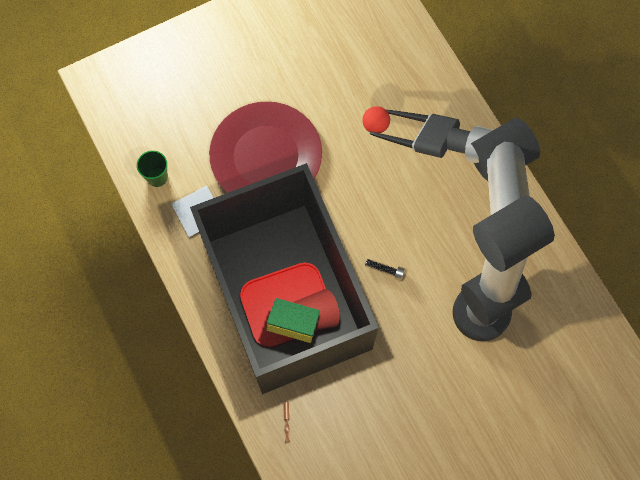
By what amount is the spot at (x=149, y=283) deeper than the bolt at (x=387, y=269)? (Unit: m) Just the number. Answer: 0.64
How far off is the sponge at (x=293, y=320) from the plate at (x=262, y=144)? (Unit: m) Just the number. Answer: 0.49
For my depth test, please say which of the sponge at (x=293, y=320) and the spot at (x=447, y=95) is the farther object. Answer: spot at (x=447, y=95)
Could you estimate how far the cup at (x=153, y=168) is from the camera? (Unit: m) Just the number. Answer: 2.21
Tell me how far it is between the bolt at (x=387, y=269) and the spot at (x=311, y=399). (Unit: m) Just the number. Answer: 0.33
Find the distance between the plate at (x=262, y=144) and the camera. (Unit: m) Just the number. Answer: 2.23
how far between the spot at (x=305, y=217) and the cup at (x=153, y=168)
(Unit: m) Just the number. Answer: 0.37
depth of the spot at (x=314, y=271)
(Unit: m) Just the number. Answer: 2.13
